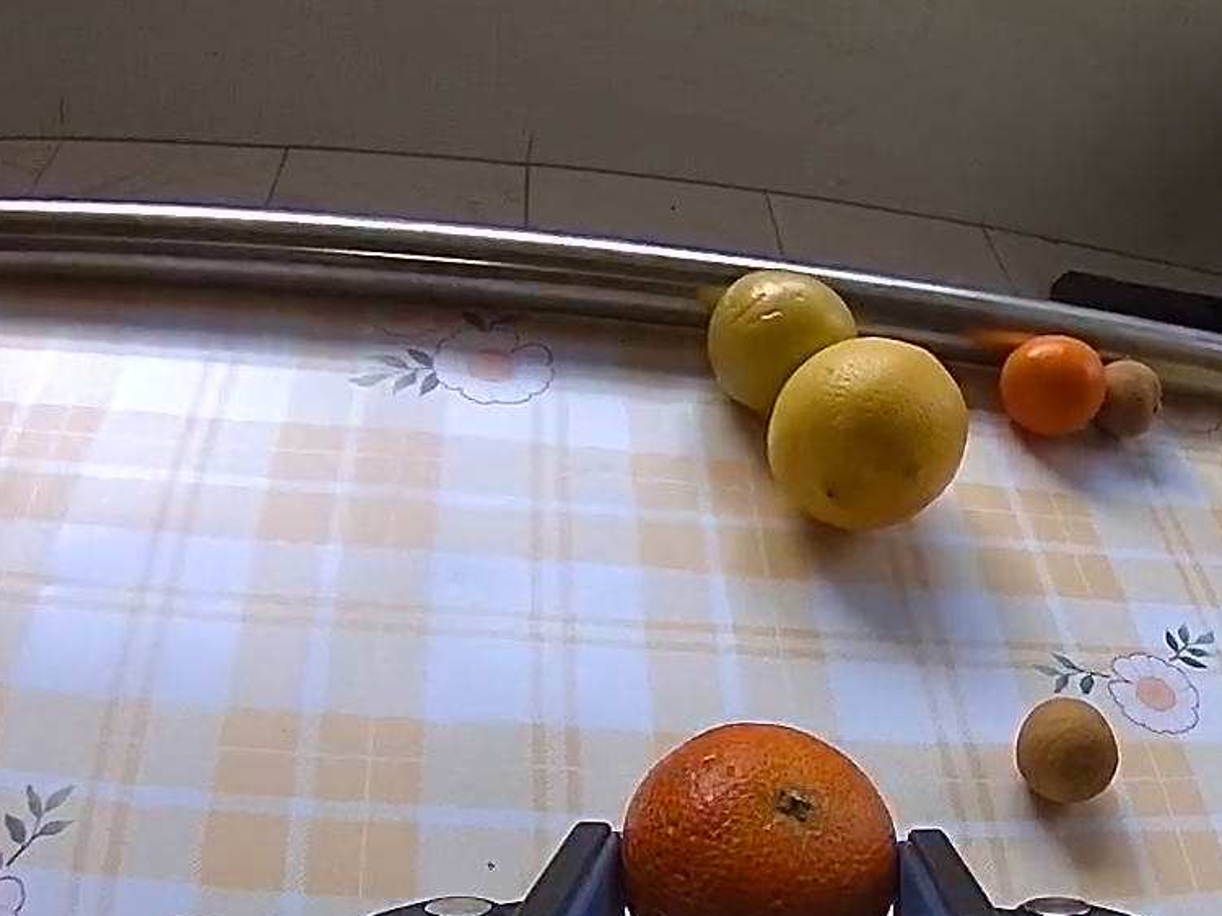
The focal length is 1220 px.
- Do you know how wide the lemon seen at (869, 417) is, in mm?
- 58 millimeters
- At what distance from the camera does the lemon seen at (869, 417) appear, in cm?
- 33.1 centimeters
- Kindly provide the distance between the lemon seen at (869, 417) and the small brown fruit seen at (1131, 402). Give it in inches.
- 5.6 inches
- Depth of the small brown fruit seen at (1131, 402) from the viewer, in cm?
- 42.4 centimeters
